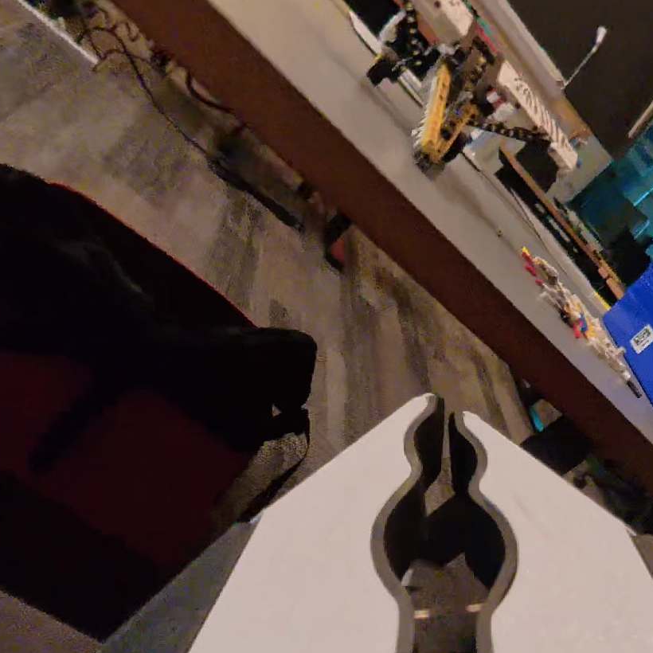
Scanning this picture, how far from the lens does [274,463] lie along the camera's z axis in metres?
1.379

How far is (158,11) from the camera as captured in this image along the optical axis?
34.5cm

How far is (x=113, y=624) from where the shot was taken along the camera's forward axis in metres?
0.861

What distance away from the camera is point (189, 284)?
115.4 cm

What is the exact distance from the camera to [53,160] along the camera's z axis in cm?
170.1

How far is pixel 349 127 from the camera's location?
399mm

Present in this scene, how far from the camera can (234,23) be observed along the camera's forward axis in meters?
0.352

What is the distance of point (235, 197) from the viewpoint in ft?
7.683

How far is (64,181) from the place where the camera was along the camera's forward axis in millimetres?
1671
